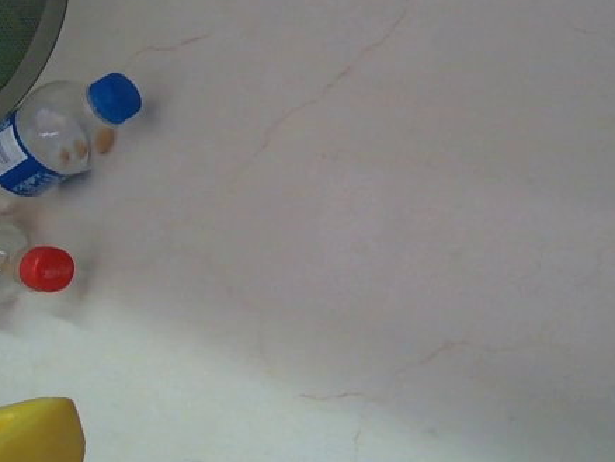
From the camera, how far is the surface at <108, 384>?
approximately 36.5 centimeters

From the camera, how far is the surface at <243, 69>?
approximately 36.3 centimeters

From the camera, how far is the surface at <200, 267>?
approximately 34.5 centimeters

From the camera, how far is the surface at <334, 351>?
approximately 28.4 centimeters

From the camera, how far is the surface at <323, 139>?
approximately 31.7 centimeters

From the camera, how far is the surface at <291, 153>?
approximately 32.7 centimeters

Any idea how far the surface at <243, 69> is from the surface at <323, 139>?
approximately 8.7 centimeters

What is the depth value of the surface at <273, 353>?
approximately 30.3 centimeters

